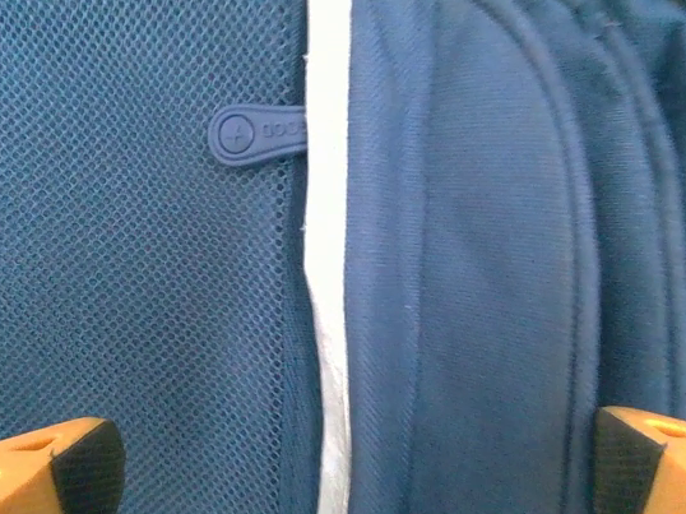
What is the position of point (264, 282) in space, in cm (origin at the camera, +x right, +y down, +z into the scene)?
(-1.7, 0.5, 10.7)

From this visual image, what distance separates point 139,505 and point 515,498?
8.3 cm

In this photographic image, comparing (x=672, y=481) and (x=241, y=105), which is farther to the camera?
(x=241, y=105)

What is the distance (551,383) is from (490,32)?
0.073m

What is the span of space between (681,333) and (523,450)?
0.129 feet

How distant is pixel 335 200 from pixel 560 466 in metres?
0.067

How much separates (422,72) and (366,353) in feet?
0.200

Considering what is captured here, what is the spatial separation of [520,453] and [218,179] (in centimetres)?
8.4

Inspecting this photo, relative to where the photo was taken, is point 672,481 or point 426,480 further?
point 426,480

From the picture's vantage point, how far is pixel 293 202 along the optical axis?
106 millimetres

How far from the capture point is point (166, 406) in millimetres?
112

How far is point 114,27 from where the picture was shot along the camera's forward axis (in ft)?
0.354

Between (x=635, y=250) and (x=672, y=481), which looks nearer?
(x=672, y=481)

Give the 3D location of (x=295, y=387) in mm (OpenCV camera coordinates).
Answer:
(-10, 28, 107)

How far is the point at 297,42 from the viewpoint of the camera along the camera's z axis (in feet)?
0.349

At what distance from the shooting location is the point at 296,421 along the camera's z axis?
107 mm

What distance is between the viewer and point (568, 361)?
95 mm

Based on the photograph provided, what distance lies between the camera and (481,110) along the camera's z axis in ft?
0.341

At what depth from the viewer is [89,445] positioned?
84 millimetres

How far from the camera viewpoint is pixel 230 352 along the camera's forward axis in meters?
0.109

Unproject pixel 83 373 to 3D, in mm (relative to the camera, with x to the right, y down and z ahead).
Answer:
(-60, 27, 115)
